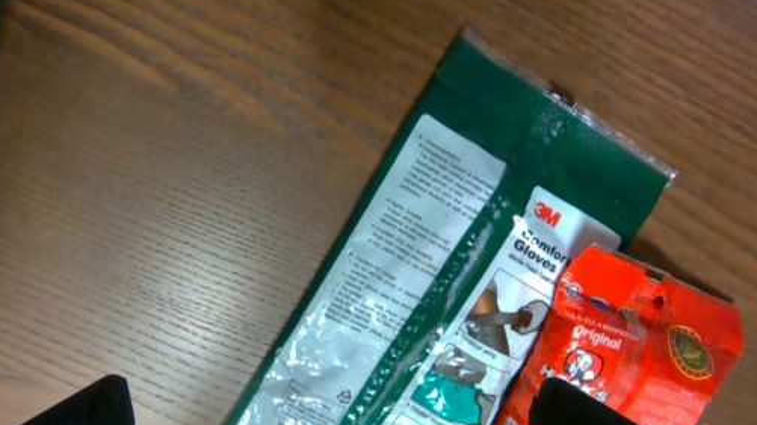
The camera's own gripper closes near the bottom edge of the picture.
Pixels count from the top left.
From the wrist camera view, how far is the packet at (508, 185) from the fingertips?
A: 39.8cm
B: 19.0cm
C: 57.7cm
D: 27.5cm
B

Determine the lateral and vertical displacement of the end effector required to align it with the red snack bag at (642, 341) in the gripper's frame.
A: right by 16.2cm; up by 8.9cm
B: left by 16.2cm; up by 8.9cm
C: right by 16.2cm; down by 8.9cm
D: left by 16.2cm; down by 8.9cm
C

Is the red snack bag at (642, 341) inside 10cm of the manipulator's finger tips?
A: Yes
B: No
B

